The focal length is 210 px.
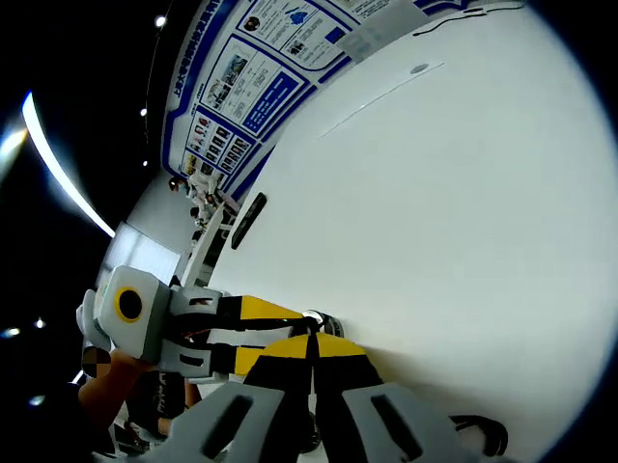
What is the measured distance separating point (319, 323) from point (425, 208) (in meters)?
0.11

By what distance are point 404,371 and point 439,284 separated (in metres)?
0.05

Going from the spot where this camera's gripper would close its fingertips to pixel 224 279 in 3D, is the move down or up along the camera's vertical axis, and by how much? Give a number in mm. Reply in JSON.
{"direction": "down", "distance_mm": 35}

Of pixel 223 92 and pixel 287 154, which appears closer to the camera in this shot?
pixel 287 154

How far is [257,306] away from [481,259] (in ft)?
0.48

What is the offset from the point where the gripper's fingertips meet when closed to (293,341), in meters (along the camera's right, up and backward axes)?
(-0.014, 0.011, 0.033)

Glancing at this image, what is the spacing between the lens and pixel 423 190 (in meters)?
0.14

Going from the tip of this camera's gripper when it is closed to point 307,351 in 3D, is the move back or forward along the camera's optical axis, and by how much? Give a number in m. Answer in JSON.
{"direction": "back", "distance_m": 0.042}

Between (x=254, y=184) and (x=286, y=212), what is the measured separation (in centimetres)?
48.2

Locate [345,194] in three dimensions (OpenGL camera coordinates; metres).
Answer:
(0.035, 0.049, -0.220)

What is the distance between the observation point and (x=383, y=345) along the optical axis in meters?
0.10

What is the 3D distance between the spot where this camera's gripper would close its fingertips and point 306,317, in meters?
0.01

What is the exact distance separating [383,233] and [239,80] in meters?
2.54

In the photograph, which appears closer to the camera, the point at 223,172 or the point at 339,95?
the point at 339,95

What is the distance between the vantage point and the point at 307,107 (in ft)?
2.85

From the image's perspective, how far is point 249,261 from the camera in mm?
359

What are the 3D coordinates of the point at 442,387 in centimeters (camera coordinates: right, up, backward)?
(6.4, -7.3, -6.5)

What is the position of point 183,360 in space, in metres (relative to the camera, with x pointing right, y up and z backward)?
(-0.103, -0.097, -0.118)

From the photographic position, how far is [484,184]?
3.71 inches

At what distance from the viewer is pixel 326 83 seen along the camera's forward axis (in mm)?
1670

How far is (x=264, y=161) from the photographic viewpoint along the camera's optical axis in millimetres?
2858

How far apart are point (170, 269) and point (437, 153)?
438.5 centimetres

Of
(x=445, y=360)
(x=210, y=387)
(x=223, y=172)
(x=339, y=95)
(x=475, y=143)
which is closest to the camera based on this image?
(x=445, y=360)

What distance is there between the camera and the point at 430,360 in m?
0.08

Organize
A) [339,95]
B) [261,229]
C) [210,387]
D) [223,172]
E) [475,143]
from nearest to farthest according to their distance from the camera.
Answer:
1. [475,143]
2. [210,387]
3. [261,229]
4. [339,95]
5. [223,172]

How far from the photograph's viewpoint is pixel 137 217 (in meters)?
3.08

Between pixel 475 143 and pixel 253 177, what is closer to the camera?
pixel 475 143
